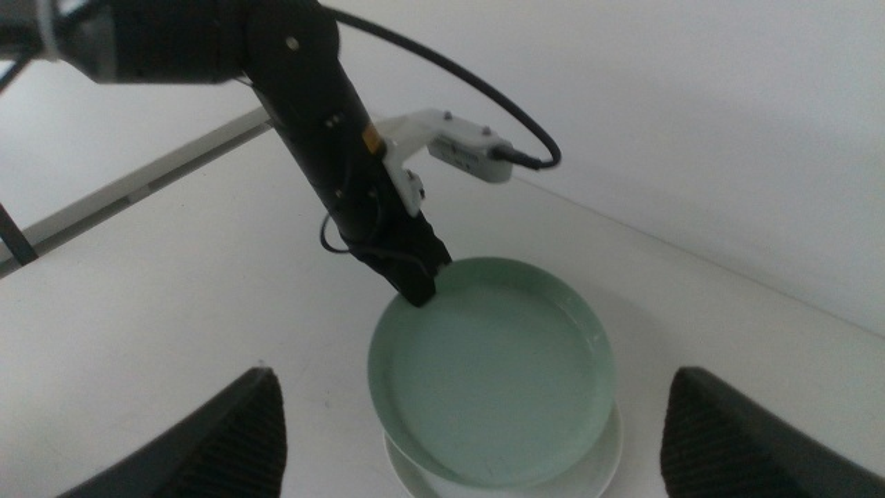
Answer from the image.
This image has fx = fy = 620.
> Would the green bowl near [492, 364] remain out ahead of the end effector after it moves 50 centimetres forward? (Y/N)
N
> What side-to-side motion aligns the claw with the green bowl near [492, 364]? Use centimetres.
right 3.1 centimetres
